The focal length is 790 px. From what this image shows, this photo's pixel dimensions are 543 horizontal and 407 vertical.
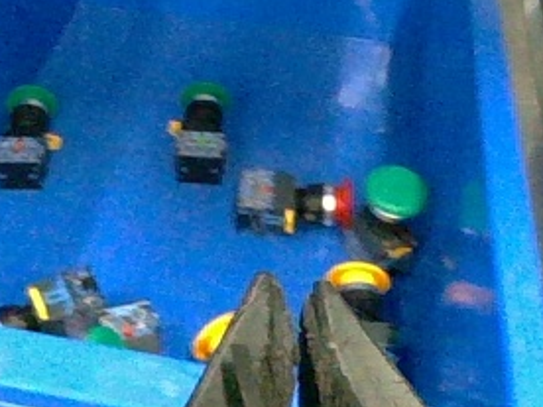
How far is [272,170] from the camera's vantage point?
1.945 feet

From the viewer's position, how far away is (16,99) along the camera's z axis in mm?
591

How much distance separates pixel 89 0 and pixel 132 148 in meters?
0.208

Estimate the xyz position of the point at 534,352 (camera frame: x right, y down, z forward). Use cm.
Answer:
(9.9, 5.6, 30.9)

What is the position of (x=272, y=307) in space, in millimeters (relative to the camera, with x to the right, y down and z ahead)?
(0, 12, 91)

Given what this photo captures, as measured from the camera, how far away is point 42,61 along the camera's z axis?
657mm

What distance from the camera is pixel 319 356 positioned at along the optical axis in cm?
8.3

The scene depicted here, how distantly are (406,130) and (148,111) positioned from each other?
0.677 feet

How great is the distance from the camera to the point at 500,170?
1.275 ft

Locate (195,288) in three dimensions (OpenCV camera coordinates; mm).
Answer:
(-49, 53, 507)

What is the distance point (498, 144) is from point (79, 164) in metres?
0.314

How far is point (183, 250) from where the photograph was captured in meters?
0.529

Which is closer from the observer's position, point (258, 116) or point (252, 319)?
point (252, 319)

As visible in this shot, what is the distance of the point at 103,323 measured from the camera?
18.14 inches

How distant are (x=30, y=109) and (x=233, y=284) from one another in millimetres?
215

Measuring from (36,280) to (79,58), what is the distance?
255 millimetres

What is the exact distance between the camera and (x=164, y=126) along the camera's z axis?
24.50 inches

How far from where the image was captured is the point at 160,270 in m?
0.514

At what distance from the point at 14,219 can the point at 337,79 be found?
303 millimetres
